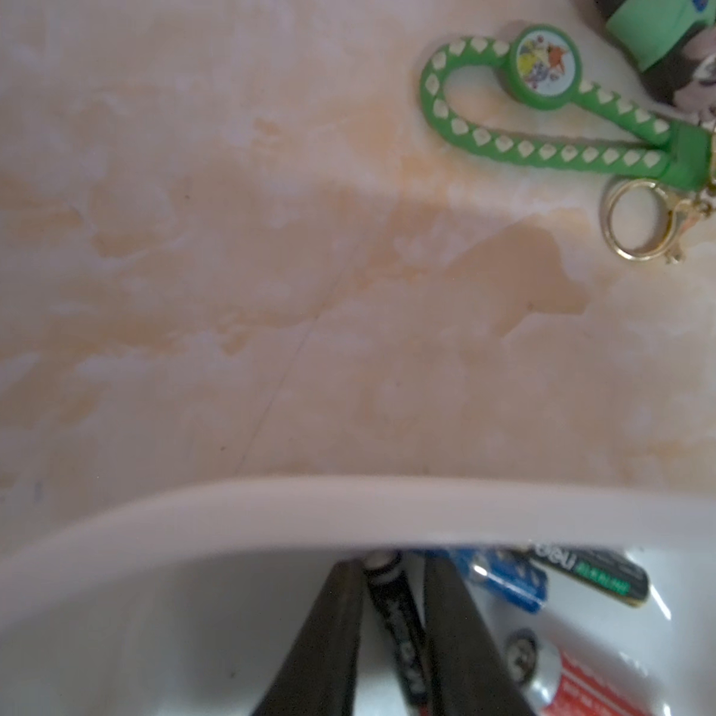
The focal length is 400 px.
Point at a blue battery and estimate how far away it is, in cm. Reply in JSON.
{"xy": [501, 570], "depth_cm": 9.9}
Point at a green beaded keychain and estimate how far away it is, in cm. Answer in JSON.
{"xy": [676, 162], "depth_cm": 11.9}
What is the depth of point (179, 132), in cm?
10.4
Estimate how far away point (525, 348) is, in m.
0.115
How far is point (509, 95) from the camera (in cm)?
11.9
